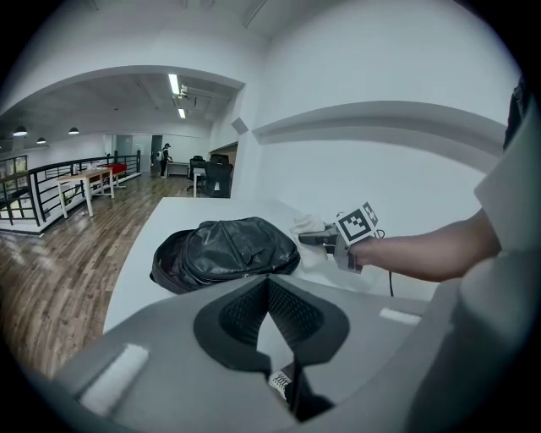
Tell me how far it is between the surface at [326, 237] and the backpack near [224, 249]. In centimetres, please. Round it. Don't use digits.
twenty-five centimetres
How far does the camera sit from the backpack near [224, 249], in centimetres? Round it. Don't use digits.
thirty-one centimetres
Tell me the distance from the viewpoint to the surface at [342, 128]. In centimetres, please. Round it. Don't use digits.
sixty-six centimetres
